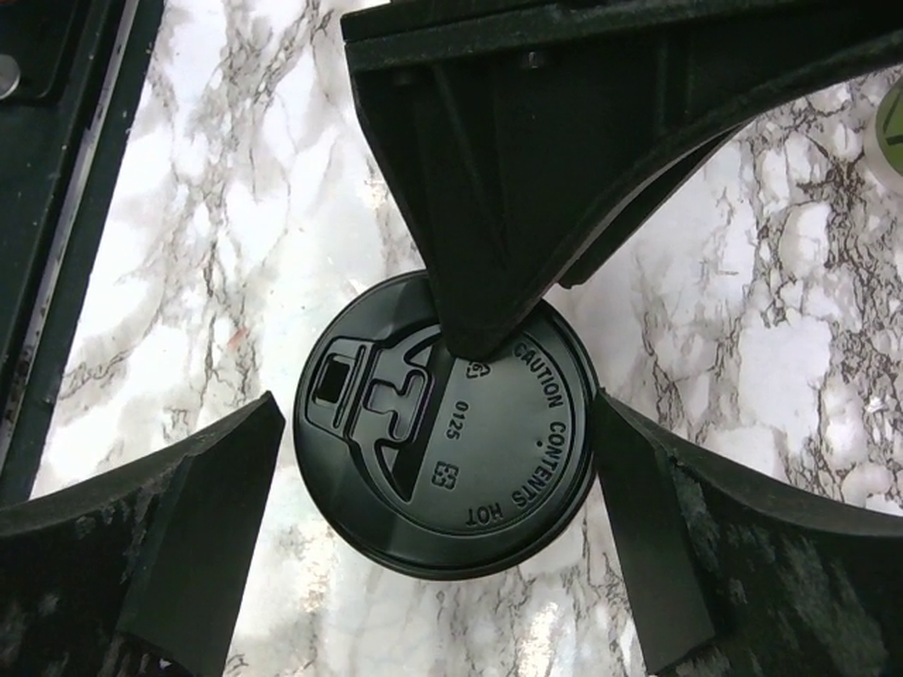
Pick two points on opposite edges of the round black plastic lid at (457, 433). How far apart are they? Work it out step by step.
Physical span ≈ 8.3 cm
Endpoints: (297, 394), (591, 467)
Span in the image = √((591 − 297)² + (467 − 394)²) = 303 px
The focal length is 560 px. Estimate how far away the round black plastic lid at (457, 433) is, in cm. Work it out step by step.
Depth = focal length × physical span / span in the image = 560 × 8.3 / 303 = 15.3 cm
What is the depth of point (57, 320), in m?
0.301
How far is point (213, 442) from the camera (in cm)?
11.2
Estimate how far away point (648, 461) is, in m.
0.105
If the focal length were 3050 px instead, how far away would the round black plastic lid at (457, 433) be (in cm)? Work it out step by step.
Depth = focal length × physical span / span in the image = 3050 × 8.3 / 303 = 83.5 cm
